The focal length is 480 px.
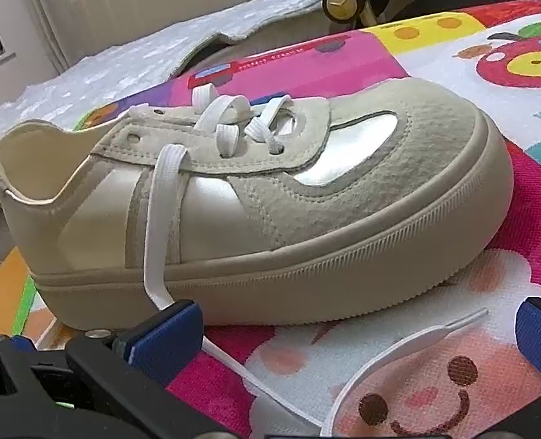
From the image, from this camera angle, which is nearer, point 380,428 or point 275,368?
point 380,428

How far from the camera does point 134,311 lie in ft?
0.653

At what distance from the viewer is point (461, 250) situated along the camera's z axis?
0.555 ft

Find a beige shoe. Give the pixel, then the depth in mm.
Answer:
(249, 203), 174 mm

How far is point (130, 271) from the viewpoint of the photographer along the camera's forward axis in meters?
0.189

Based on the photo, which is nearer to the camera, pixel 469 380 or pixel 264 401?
pixel 469 380

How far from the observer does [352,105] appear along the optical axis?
0.640 ft

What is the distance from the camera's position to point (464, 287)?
0.562 feet

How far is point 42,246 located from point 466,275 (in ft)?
0.590

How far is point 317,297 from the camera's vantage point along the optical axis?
0.175 metres

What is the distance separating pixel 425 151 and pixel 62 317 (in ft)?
0.596

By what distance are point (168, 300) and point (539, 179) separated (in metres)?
0.169

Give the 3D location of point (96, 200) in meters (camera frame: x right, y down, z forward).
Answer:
(-0.071, -0.007, 0.189)

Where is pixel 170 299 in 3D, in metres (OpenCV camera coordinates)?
(-0.039, 0.030, 0.181)

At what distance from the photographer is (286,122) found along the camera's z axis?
19.8 centimetres

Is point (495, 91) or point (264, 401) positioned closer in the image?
point (264, 401)

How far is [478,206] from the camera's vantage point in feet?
0.544

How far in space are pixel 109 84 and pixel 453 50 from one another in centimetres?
77.5
